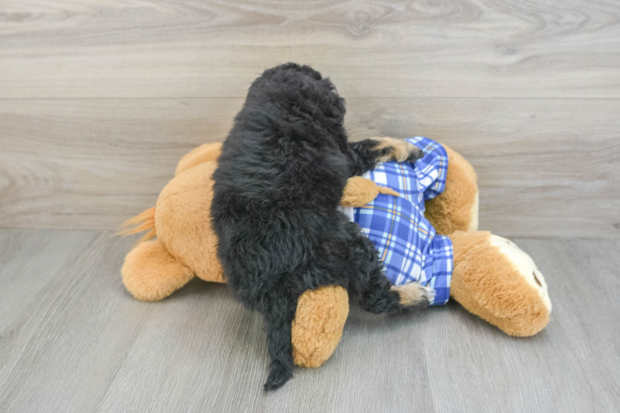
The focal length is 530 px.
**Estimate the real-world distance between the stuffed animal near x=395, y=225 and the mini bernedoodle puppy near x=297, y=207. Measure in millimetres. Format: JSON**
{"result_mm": 123}

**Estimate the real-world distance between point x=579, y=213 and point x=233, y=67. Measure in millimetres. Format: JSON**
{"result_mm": 505}

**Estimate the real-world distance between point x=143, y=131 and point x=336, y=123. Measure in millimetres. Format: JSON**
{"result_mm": 317}

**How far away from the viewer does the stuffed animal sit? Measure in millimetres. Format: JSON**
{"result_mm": 574}

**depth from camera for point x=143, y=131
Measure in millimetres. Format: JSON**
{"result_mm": 735}

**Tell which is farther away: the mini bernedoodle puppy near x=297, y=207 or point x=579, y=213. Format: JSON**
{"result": "point x=579, y=213"}

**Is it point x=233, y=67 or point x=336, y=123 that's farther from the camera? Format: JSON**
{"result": "point x=233, y=67"}

